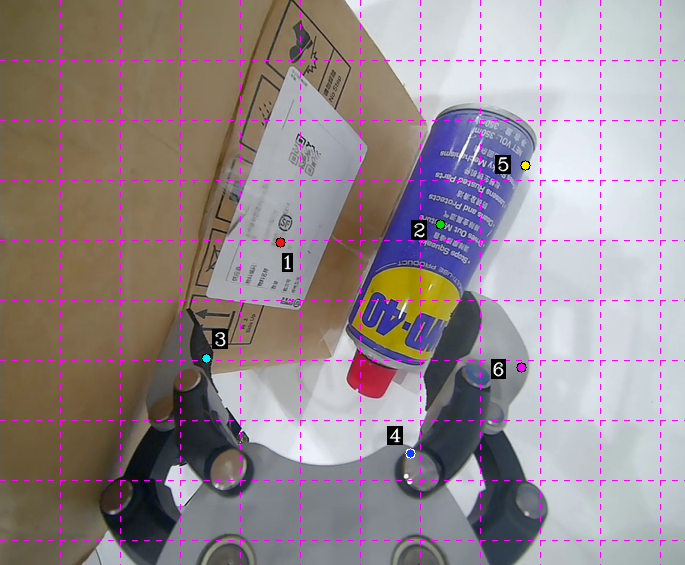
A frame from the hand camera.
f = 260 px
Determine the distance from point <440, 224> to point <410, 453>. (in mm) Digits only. 127
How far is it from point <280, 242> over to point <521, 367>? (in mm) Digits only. 142
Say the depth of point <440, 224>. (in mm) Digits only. 153
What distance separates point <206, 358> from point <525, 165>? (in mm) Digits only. 200
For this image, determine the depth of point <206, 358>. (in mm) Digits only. 97
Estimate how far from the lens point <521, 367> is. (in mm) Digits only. 72
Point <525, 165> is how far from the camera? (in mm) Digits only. 151
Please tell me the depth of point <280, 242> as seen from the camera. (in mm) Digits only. 170
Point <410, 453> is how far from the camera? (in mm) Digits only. 61
